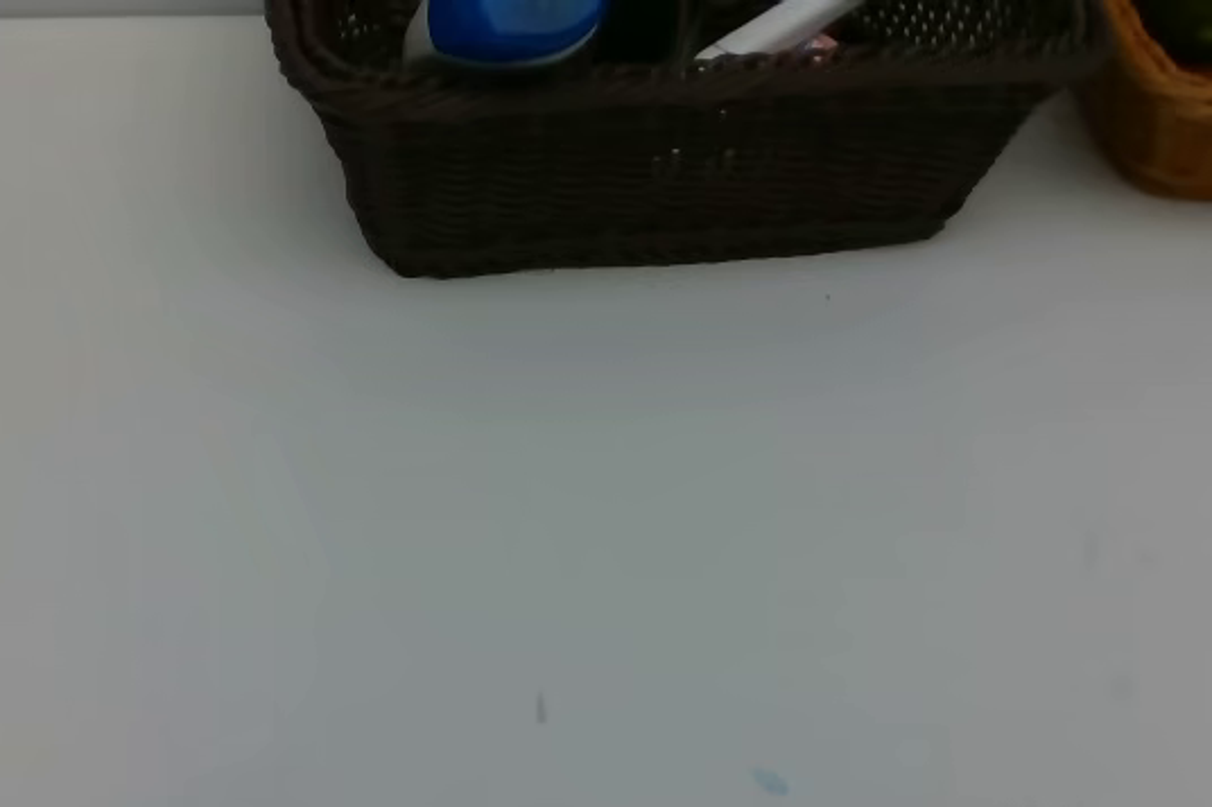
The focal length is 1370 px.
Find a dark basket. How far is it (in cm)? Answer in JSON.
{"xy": [670, 170], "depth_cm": 49.7}
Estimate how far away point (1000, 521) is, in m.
0.485
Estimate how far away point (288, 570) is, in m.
0.456
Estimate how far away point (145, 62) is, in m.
0.604
